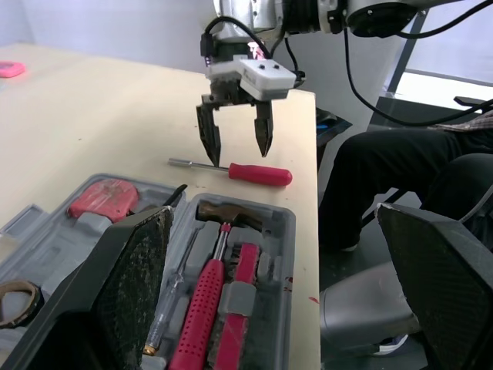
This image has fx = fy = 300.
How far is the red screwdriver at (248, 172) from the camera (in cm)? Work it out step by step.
True span ~ 17.0 cm
Opposite edges: (169, 160), (291, 179)
Span in pixels = sqrt((291 - 169)**2 + (179 - 160)**2) = 123 px
Depth = focal length * true span / span in pixels = 300 * 17.0 / 123 = 41.5 cm
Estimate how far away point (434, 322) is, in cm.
7.4
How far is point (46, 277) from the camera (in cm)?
24.9
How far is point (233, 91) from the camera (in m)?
0.309
